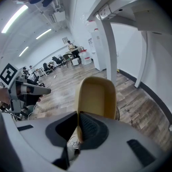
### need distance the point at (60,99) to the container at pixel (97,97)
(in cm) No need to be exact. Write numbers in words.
Ninety-one centimetres.

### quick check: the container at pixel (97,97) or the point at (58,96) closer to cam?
The container at pixel (97,97).

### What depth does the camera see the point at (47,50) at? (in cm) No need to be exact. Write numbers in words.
Three hundred twenty-four centimetres.

